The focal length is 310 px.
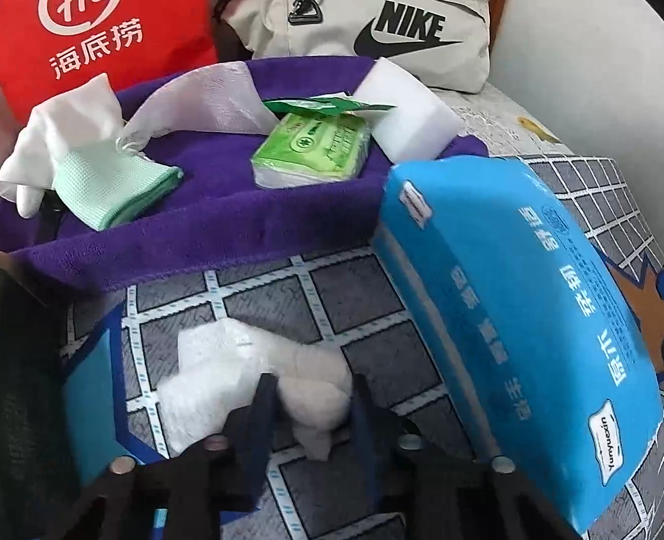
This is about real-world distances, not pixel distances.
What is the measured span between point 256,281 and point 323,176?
0.06m

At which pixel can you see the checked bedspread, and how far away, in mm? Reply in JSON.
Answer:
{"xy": [342, 302], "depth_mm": 146}

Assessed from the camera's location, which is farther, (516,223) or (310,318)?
(310,318)

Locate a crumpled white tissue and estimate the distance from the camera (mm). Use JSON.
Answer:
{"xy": [215, 373], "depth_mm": 110}

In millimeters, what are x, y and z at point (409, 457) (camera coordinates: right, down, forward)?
(20, 46, 67)

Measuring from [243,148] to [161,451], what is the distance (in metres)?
0.19

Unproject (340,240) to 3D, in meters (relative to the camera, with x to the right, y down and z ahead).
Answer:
(0.004, -0.015, 0.157)

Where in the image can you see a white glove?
(63,134)

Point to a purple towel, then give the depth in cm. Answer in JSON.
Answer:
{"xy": [225, 225], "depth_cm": 12.7}

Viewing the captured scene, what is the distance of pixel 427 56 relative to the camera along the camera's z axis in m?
0.28

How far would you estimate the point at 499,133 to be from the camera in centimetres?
27.7

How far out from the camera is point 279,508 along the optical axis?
92 mm

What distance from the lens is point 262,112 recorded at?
0.17 meters

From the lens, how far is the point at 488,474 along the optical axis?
5.9 centimetres

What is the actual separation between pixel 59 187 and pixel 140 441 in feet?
0.46

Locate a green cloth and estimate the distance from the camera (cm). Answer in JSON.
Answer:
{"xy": [119, 190], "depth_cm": 13.8}

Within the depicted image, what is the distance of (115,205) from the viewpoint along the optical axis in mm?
130

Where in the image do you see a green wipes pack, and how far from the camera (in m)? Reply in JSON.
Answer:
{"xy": [312, 149], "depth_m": 0.162}

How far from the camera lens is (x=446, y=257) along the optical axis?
0.10m

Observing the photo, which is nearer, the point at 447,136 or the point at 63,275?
the point at 63,275

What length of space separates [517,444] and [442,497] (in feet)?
0.15

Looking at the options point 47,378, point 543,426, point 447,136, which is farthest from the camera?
point 447,136

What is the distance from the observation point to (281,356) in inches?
4.63
